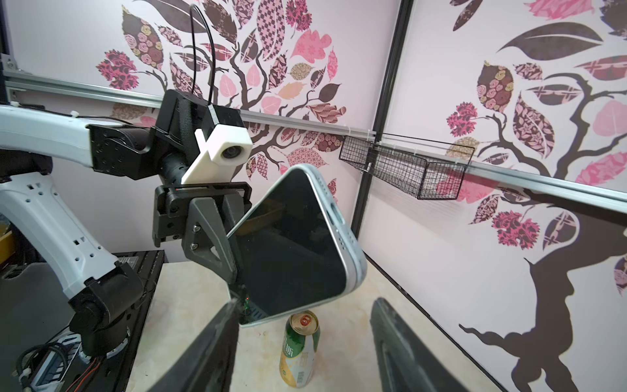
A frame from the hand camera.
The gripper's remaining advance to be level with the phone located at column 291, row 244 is 5 cm.
